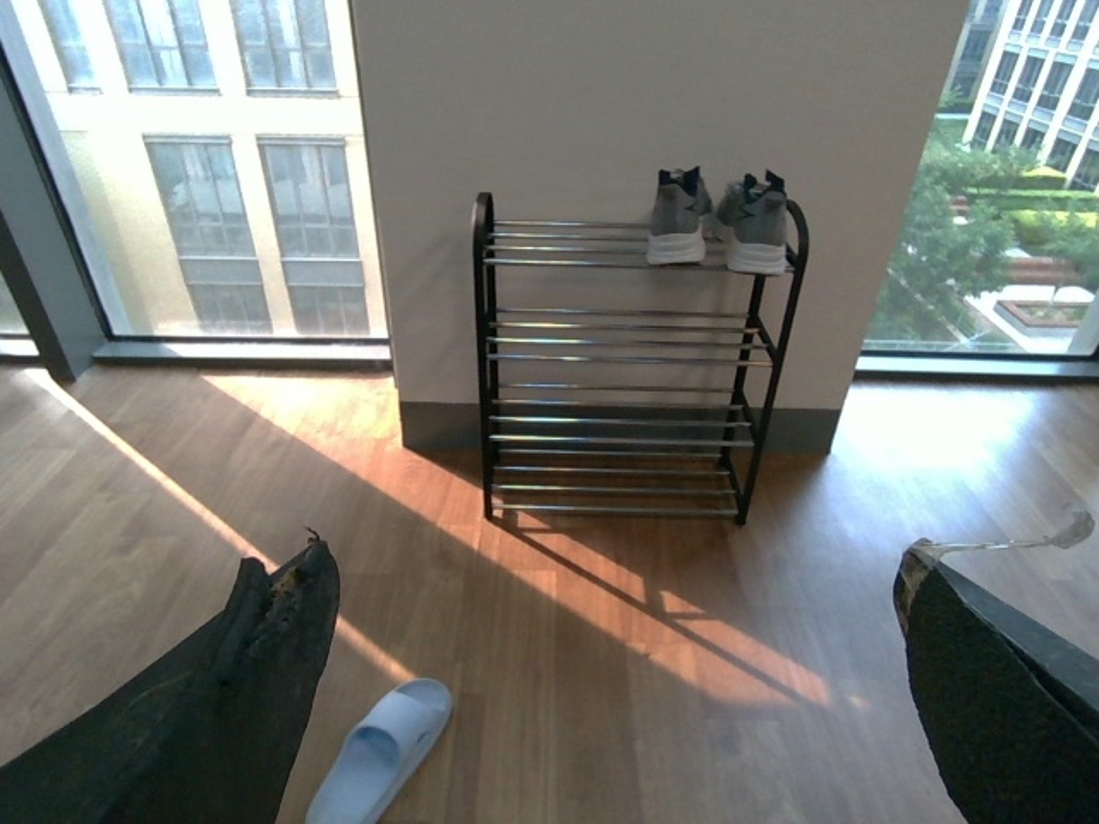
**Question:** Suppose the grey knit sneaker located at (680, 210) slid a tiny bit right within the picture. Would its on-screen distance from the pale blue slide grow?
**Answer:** Yes

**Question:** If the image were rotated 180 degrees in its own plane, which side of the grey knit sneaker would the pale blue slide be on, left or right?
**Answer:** Right

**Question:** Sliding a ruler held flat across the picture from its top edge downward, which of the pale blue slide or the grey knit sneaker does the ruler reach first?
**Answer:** The grey knit sneaker

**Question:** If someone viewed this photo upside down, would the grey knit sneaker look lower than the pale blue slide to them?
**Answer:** Yes

